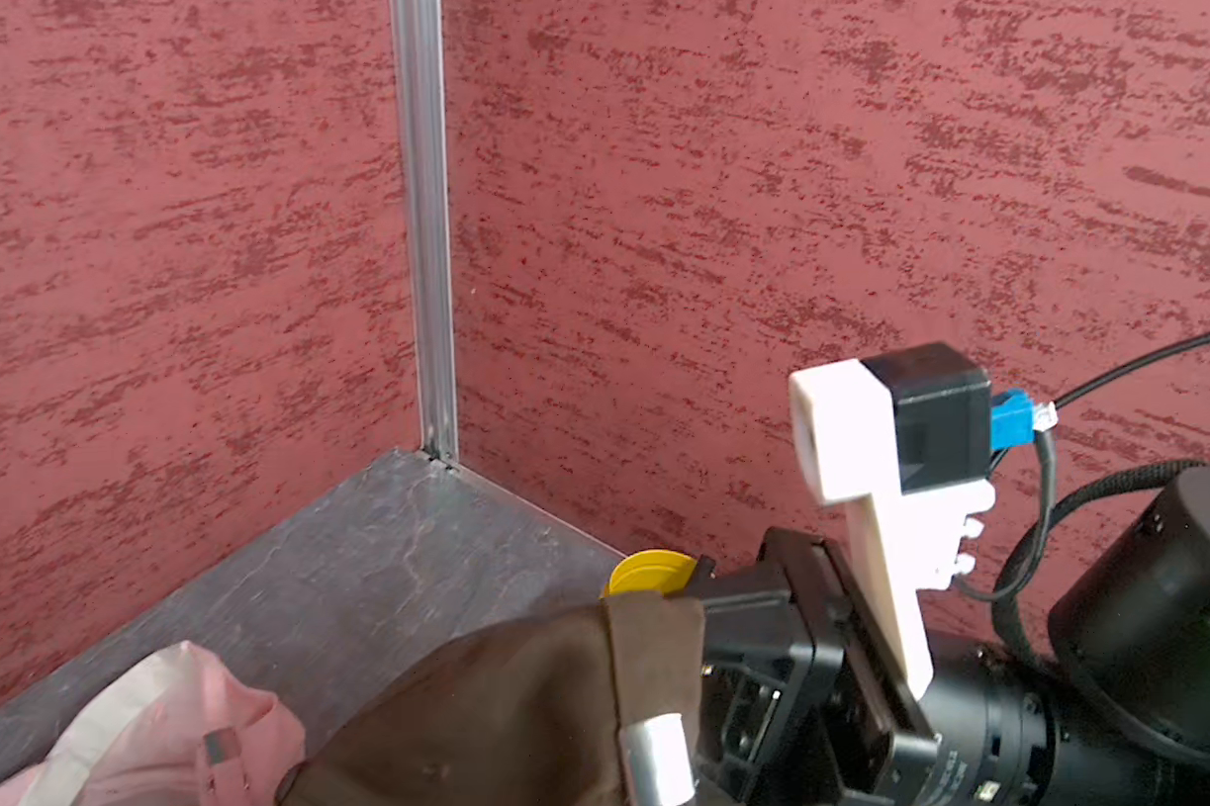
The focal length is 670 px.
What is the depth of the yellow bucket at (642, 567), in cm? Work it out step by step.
Real size: about 7.1 cm
Edge pixels: (613, 573), (694, 570)
Size in pixels = sqrt((694 - 613)^2 + (573 - 570)^2) = 81 px
Distance = focal length * real size / size in pixels = 670 * 7.1 / 81 = 58.7 cm
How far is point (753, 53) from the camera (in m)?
0.498
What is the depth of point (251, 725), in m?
0.454
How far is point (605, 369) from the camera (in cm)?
70.6
